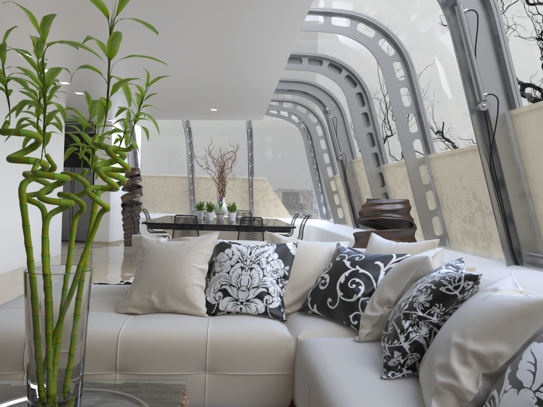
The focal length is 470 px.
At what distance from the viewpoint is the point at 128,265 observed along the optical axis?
787 centimetres

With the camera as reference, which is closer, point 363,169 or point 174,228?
point 174,228

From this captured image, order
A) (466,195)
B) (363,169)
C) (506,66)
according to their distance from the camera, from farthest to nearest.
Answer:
(363,169) → (466,195) → (506,66)

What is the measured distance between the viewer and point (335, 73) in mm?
6687

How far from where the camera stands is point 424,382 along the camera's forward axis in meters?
1.65

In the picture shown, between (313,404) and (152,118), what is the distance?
1316 mm

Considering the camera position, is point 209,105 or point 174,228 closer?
point 174,228

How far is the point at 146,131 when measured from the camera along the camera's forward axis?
139cm

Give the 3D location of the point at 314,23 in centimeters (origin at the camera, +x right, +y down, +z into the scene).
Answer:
(50, -209, 547)

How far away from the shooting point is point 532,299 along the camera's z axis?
1.44 m

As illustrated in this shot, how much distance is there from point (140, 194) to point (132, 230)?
84 cm

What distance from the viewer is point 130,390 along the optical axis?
71.9 inches

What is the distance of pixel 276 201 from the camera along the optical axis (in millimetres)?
11882

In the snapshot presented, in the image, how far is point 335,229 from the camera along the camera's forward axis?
8.99 metres

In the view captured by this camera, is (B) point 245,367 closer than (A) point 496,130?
Yes

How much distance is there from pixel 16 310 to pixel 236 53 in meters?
3.85

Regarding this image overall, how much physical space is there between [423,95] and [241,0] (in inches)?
87.4

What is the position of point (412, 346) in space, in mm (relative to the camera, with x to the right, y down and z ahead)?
(560, 570, 1869)

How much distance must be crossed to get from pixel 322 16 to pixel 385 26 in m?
0.70

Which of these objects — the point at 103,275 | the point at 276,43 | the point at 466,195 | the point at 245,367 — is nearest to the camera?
the point at 245,367

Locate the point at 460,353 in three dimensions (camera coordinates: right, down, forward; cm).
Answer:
(61, 48, 151)

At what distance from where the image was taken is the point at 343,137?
8.19 meters

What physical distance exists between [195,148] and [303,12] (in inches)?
311
